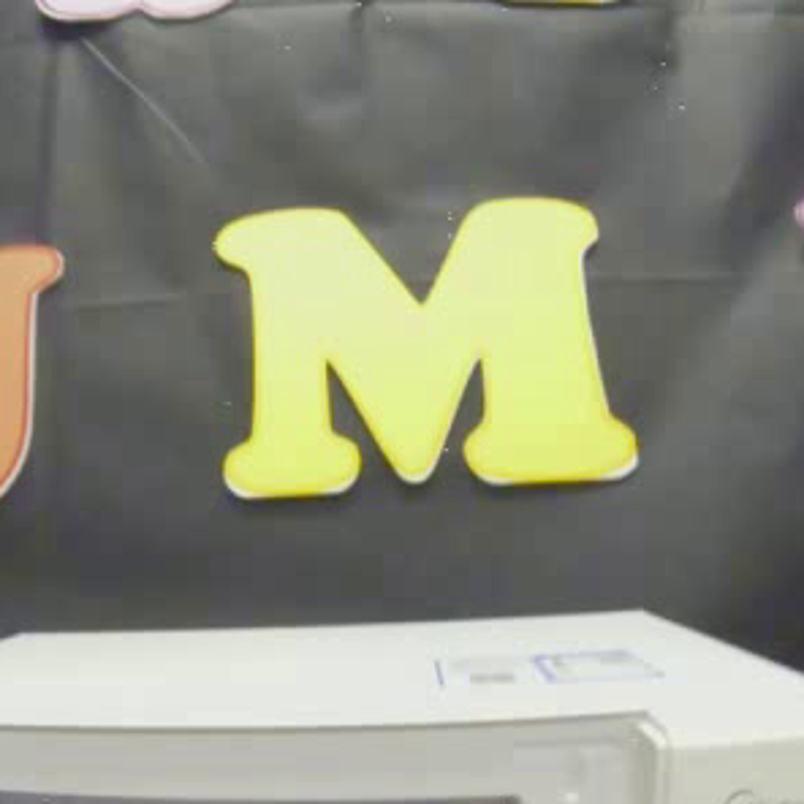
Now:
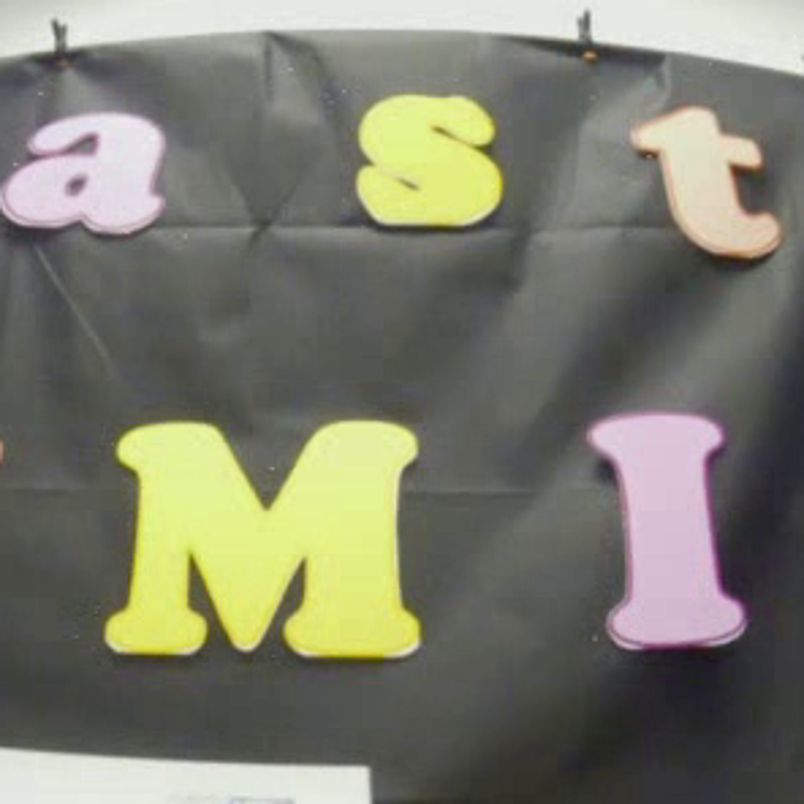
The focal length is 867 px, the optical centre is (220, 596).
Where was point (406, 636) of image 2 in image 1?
[619, 452]
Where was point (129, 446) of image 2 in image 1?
[230, 241]
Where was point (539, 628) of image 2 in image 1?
[782, 434]
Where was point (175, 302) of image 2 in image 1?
[269, 83]
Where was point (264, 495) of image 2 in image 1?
[416, 287]
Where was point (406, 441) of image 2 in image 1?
[582, 221]
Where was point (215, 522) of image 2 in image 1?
[356, 324]
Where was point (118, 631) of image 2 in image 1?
[242, 469]
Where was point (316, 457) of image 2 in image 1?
[474, 241]
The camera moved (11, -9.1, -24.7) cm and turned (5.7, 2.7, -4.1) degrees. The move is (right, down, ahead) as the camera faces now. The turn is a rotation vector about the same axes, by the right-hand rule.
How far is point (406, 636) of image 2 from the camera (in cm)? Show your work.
Same point in image 1: (619, 452)
Lens distortion: too large to triangulate
Depth by eye ≈ 95.9 cm
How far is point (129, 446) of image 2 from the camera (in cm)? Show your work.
Same point in image 1: (230, 241)
Lens distortion: too large to triangulate
Depth by eye ≈ 103.6 cm
